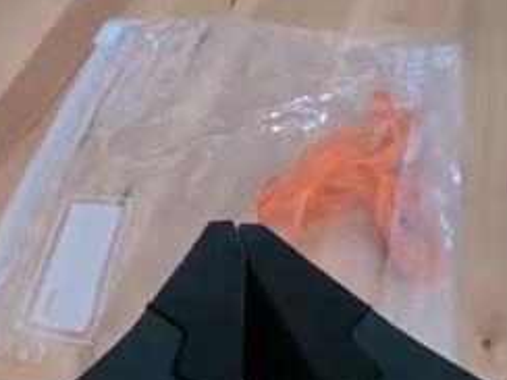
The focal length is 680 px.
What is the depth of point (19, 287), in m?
0.23
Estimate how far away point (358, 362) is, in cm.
6.3
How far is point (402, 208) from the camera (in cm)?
23.4
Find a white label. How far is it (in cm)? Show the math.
Pixel: (71, 289)
Edge pixels: (56, 329), (100, 201)
Apparent size = √((100 - 56)² + (329 - 201)²) = 135 px
True size ≈ 4.9 cm
Depth = focal length × true size / apparent size = 680 × 4.9 / 135 = 24.7 cm
